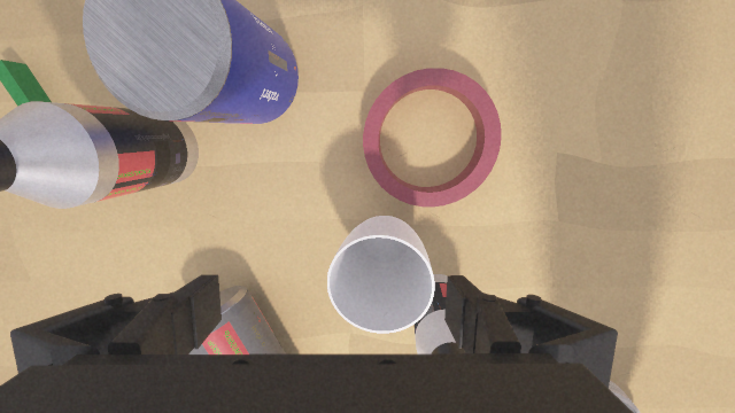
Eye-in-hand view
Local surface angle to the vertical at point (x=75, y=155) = 34 deg
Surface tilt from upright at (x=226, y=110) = 0 deg
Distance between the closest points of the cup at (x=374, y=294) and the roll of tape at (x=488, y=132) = 13 mm
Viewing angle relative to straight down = 15 deg
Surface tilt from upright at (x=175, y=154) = 0 deg
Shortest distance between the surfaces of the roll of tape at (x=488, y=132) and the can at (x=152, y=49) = 61 mm
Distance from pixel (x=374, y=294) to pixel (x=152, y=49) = 198 mm
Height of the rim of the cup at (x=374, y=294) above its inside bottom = 81 mm
